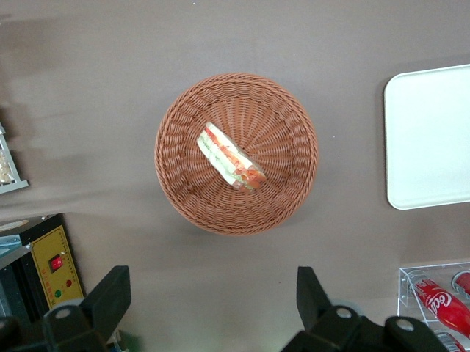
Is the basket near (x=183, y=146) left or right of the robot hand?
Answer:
Left
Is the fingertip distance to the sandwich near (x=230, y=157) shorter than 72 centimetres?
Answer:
Yes
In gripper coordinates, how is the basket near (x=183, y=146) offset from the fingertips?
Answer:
Left: 8.9 centimetres, up: 5.1 centimetres, forward: 40.5 centimetres
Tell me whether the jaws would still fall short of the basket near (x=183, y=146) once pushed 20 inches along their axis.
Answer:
No
